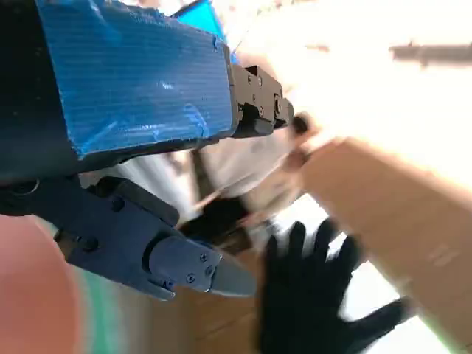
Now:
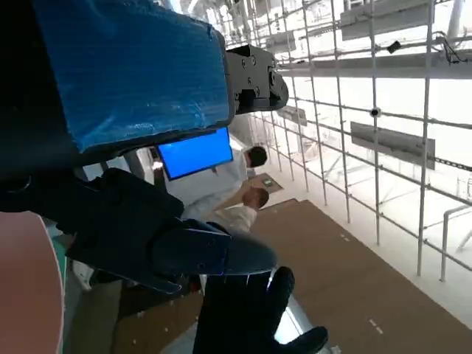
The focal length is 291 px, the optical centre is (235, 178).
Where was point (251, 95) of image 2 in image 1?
on the gripper
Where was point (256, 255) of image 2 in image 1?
on the gripper
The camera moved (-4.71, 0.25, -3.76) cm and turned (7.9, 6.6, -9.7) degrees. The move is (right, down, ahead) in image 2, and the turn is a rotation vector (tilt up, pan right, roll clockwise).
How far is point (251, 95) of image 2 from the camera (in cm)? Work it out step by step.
In image 1: it moves with the camera, so can't triangulate
Estimated depth ≈ 8.9 cm
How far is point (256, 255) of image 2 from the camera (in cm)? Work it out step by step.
In image 1: it moves with the camera, so can't triangulate
Estimated depth ≈ 9.0 cm
